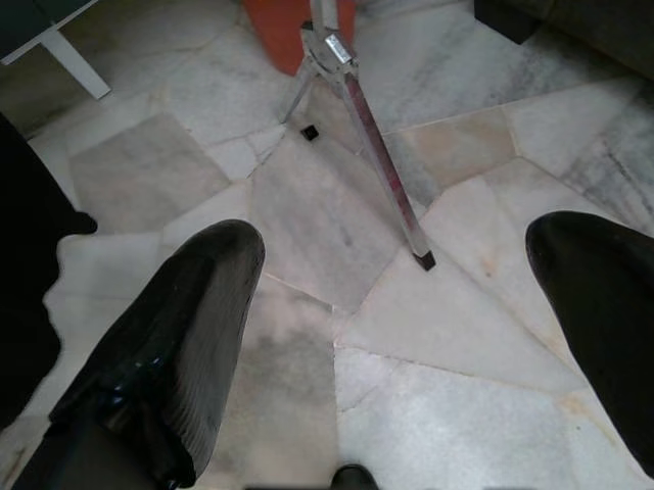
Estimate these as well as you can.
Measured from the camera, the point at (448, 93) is 81.3 cm away.
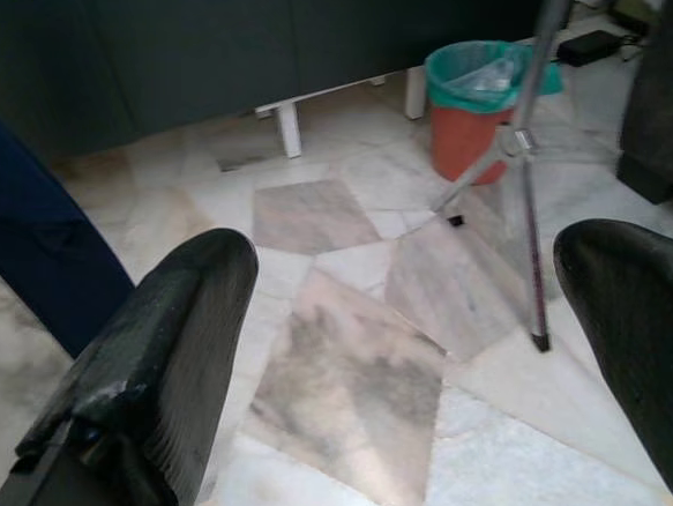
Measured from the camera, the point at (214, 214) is 113.7 cm away.
